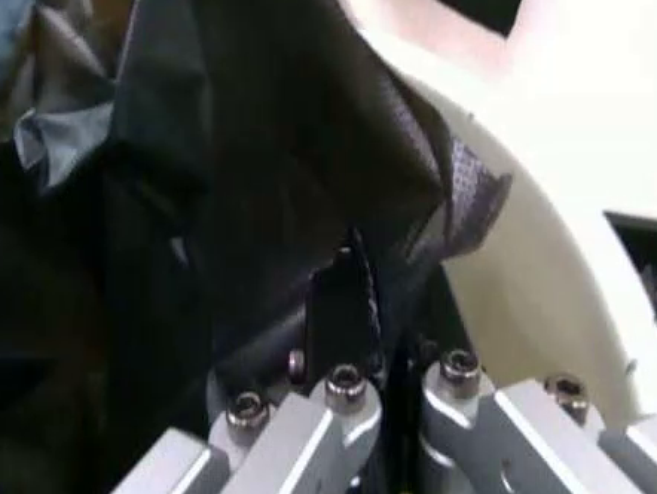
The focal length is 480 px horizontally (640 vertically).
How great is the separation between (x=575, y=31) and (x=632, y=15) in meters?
0.04

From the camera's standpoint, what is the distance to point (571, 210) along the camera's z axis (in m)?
0.19

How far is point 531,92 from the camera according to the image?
42.2 centimetres

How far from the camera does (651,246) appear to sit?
48.8cm

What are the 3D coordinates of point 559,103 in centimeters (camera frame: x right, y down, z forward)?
(19.9, -9.3, 42.2)

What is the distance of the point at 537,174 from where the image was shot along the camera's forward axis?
7.80 inches

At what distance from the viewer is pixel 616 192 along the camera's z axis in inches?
18.14

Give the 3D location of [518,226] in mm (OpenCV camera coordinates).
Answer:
(81, -6, 210)

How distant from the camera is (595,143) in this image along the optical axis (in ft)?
1.43

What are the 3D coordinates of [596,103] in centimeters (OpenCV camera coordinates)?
(22.8, -9.1, 41.5)

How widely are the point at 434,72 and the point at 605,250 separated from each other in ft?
0.29

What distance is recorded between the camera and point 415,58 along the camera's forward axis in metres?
0.22

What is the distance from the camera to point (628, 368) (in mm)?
171

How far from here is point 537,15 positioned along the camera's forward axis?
15.20 inches
